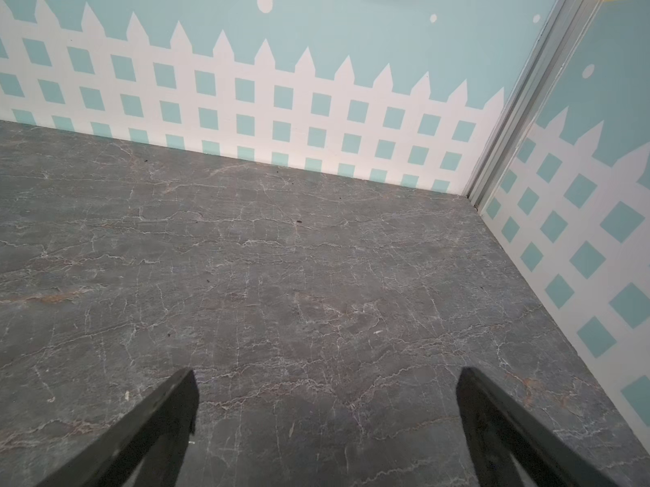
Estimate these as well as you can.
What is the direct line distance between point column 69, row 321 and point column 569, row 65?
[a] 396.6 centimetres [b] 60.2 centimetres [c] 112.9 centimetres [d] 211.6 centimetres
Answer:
b
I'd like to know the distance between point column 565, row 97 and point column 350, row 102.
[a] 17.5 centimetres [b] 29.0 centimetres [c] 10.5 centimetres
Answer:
b
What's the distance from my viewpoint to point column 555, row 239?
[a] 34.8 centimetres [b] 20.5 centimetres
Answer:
a
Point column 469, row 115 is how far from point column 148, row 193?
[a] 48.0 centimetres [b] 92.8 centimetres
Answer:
a
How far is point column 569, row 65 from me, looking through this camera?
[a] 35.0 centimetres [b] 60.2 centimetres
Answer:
a
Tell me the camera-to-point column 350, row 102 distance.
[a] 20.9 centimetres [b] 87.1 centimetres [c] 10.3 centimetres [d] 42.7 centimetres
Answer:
d
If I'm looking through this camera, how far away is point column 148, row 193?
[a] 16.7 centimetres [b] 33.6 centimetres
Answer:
b
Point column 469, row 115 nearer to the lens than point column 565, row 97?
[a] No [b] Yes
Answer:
a
